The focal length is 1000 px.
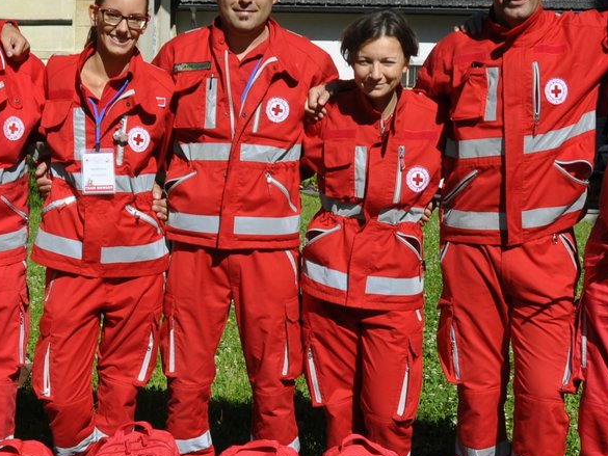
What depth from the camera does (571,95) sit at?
4453 millimetres

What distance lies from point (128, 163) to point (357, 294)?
3.86 feet

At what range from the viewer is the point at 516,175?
443cm

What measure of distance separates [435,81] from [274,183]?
87 centimetres

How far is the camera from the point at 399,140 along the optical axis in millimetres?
4510

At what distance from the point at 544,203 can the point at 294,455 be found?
59.1 inches

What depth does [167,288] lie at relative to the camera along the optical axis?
15.3ft

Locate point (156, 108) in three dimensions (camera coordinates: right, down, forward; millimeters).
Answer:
(-673, -543, 4510)

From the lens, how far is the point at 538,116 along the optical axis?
14.6 ft

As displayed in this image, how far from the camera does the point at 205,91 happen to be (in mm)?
4597

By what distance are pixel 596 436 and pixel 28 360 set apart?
13.7ft

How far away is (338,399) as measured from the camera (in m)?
4.68

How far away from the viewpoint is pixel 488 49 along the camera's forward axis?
4522mm

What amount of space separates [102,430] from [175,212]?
1118 mm

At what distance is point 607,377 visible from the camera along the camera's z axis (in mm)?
4377

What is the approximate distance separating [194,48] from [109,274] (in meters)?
1.14

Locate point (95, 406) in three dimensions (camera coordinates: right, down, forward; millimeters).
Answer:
(-1056, 903, 4981)

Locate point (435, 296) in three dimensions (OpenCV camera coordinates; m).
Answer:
(1.18, 0.63, 9.52)
